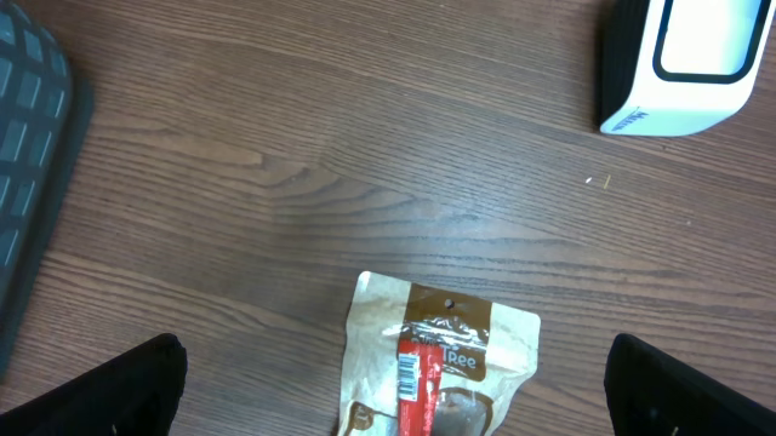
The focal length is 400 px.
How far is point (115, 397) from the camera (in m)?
0.07
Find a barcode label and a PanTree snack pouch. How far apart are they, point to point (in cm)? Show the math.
Barcode label: pixel (408, 359), depth: about 30.5 cm
PanTree snack pouch: pixel (440, 357), depth: about 30.8 cm
Gap in the image plane: about 2.6 cm
Depth gap = 30.8 - 30.5 = 0.3 cm
Distance = sqrt(gap in the image plane^2 + depth gap^2) = sqrt(2.6^2 + 0.3^2) = 2.6 cm
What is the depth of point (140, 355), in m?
0.08
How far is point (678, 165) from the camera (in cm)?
34.3
